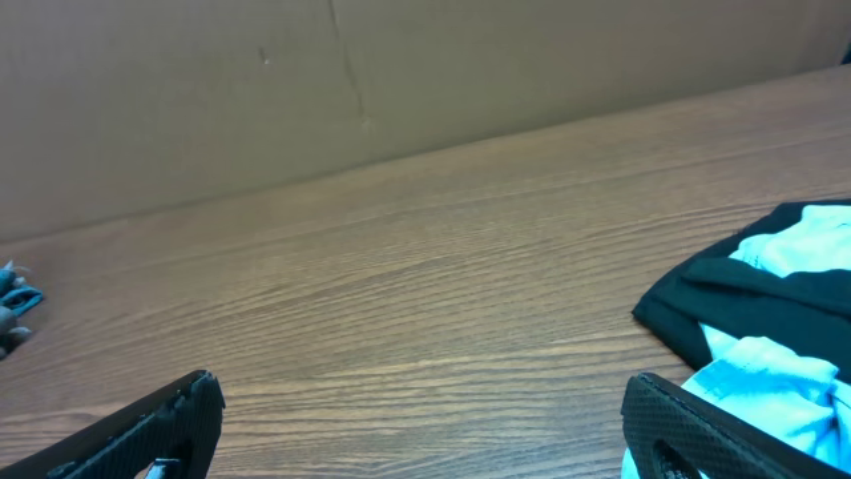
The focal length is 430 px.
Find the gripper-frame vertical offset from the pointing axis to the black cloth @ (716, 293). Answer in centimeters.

7.7 down

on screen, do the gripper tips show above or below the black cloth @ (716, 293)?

below

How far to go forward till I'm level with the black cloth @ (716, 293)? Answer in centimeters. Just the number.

16.7

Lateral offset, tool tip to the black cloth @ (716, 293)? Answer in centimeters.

19.0 right

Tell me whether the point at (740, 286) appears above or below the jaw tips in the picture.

above

